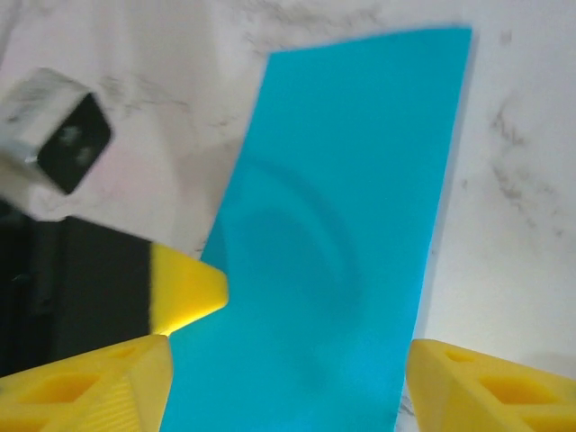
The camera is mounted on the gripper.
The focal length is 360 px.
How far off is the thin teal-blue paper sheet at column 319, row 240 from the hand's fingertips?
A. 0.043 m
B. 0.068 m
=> B. 0.068 m
